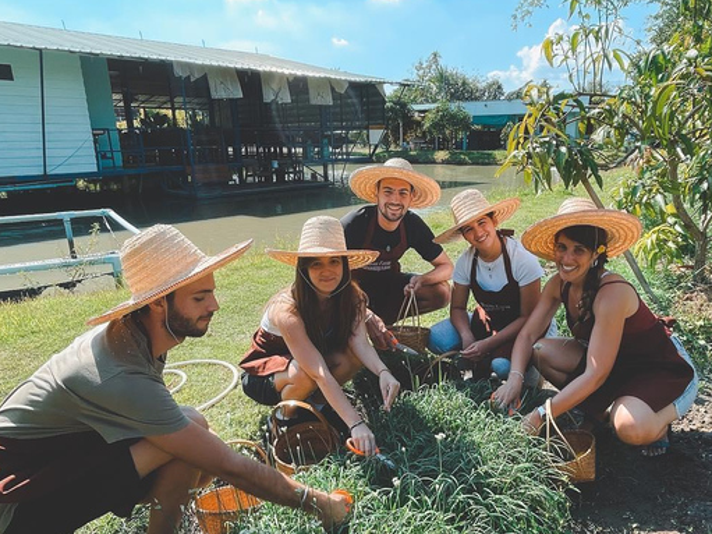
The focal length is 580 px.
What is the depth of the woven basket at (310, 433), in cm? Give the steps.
Edge pixels: (292, 400), (292, 473)
Actual size ~ 32.5 cm
Size in the image = 473 - 400 = 73 px
Depth = focal length * actual size / size in the image = 580 * 32.5 / 73 = 258.2 cm
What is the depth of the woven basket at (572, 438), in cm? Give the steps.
Edge pixels: (551, 398), (585, 483)
Actual size ~ 38.9 cm
Size in the image = sqrt((585 - 551)**2 + (483 - 398)**2) = 92 px
Depth = focal length * actual size / size in the image = 580 * 38.9 / 92 = 245.2 cm
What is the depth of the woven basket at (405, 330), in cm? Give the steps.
Edge pixels: (404, 297), (425, 349)
Actual size ~ 33.4 cm
Size in the image = sqrt((425 - 404)**2 + (349 - 297)**2) = 56 px
Depth = focal length * actual size / size in the image = 580 * 33.4 / 56 = 345.9 cm
